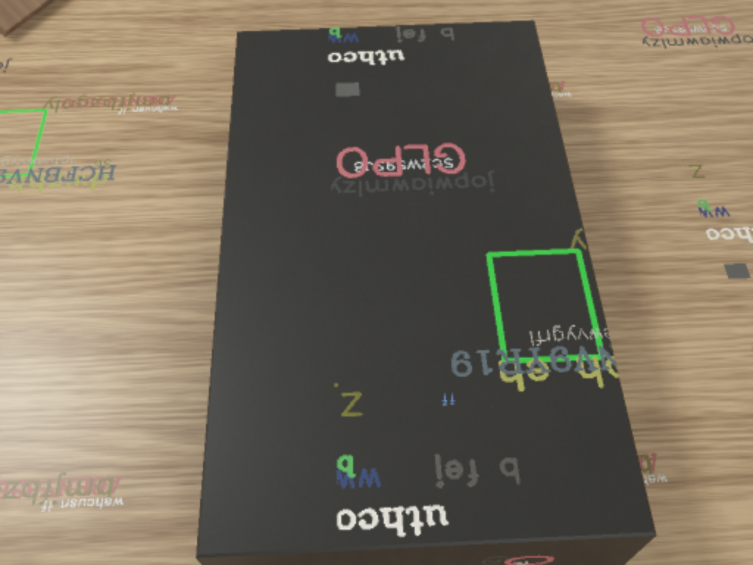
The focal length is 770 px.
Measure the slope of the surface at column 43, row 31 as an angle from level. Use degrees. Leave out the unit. 0
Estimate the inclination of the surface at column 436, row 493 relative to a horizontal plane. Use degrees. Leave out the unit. 0
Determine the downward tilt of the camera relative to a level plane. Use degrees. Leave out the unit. 57
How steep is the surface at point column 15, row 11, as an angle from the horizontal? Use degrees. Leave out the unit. 39
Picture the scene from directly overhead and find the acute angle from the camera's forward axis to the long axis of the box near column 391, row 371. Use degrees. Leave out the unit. 2
